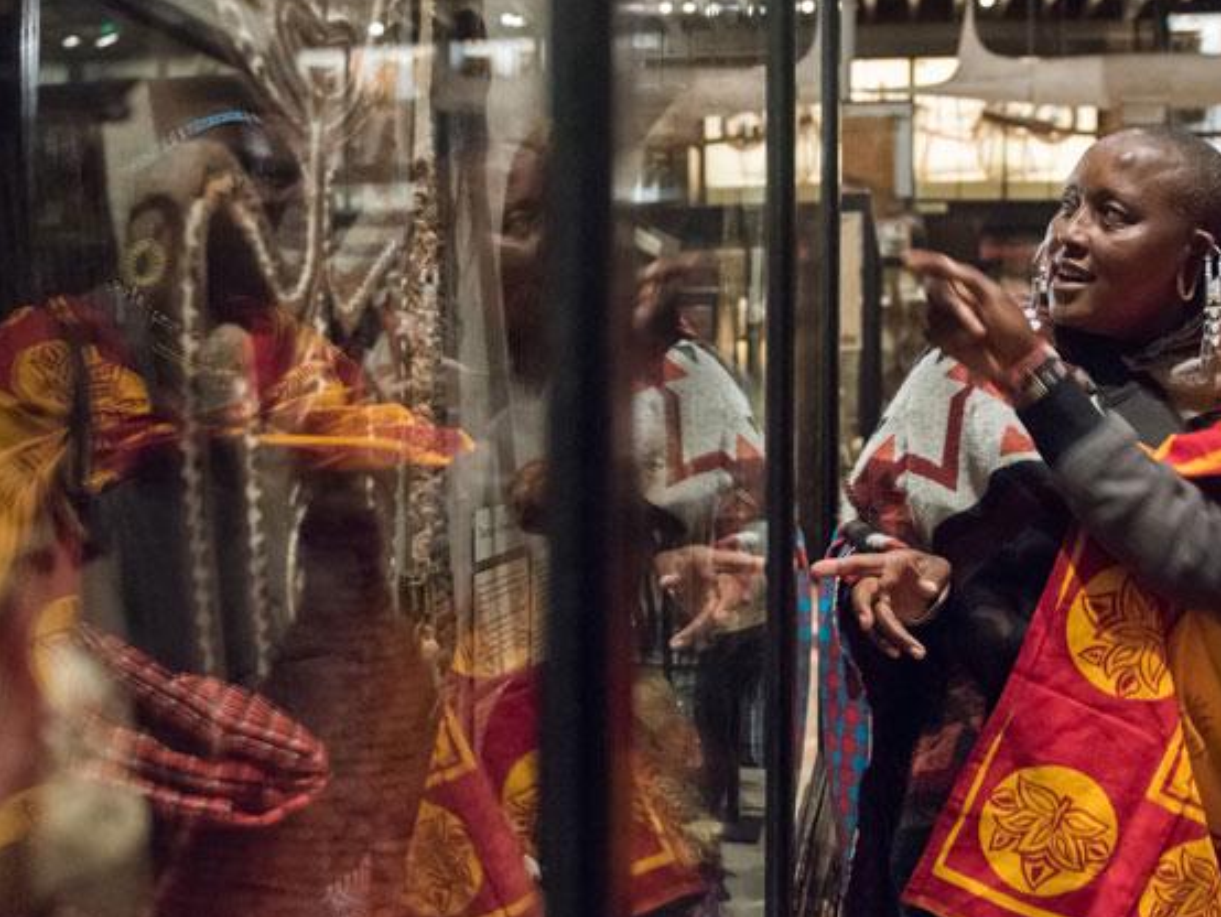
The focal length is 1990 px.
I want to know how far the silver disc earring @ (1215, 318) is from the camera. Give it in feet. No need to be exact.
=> 7 feet
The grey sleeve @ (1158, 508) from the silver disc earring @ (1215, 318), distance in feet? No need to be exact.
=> 1 foot
